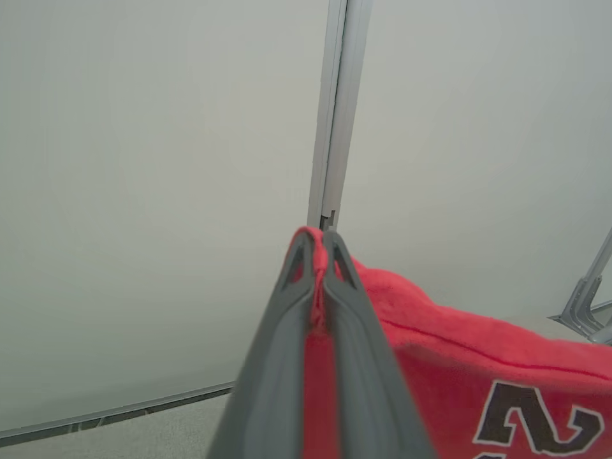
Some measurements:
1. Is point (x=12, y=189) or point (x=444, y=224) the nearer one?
point (x=12, y=189)
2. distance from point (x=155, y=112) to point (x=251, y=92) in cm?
roughly 14.2 cm
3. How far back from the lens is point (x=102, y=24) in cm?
roughly 40.0 cm
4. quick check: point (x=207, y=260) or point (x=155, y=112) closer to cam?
point (x=155, y=112)
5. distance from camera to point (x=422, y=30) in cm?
roughly 50.8 cm
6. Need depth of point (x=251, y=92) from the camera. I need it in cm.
roughly 48.4 cm
